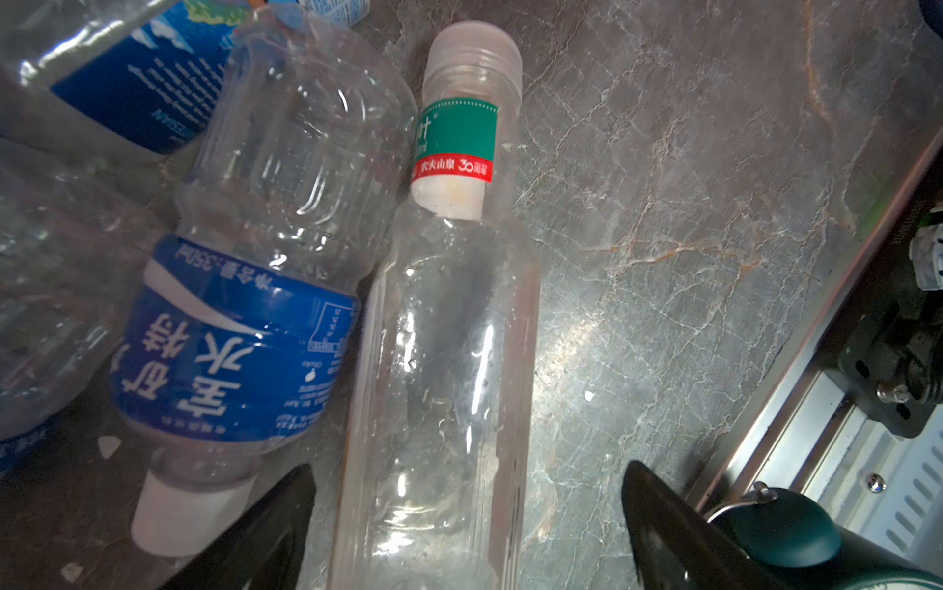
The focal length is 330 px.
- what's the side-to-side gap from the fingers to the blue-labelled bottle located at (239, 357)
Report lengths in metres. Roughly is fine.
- Left: 0.06 metres
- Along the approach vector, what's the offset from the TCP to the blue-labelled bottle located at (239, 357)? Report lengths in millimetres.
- About 13 millimetres
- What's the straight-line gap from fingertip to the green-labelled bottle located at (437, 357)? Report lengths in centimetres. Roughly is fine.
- About 3 centimetres
